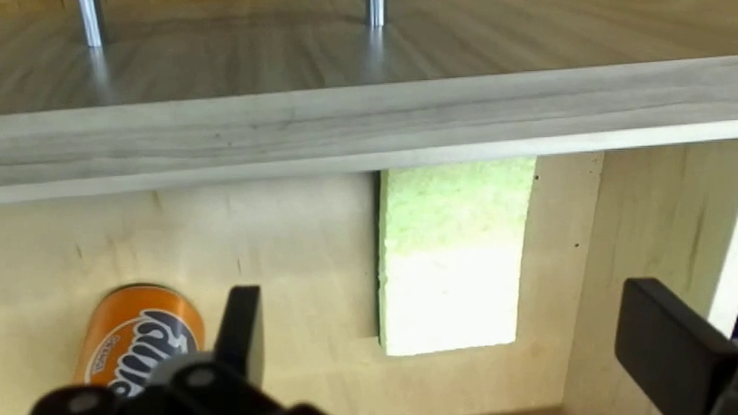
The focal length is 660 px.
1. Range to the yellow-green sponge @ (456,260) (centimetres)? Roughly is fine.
32 centimeters.
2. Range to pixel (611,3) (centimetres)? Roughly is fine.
27 centimeters.
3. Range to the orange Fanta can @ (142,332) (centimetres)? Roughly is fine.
28 centimeters.
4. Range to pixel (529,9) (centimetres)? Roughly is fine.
27 centimeters.
